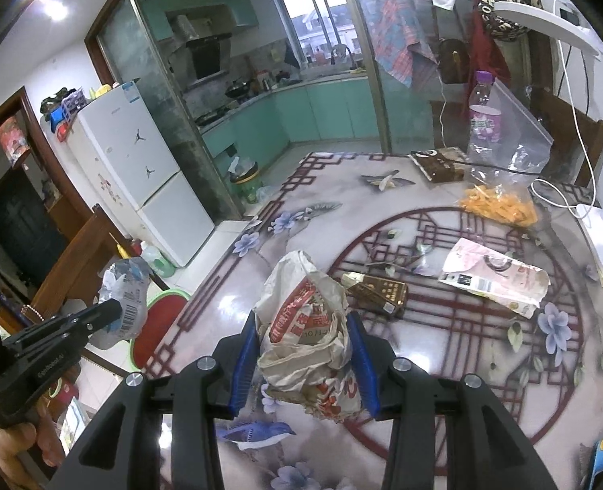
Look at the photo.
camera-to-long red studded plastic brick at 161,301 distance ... Not visible.
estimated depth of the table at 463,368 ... 21 centimetres.
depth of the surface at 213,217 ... 208 centimetres.
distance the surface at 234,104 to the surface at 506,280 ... 247 centimetres.
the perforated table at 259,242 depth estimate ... Perforated table not found.
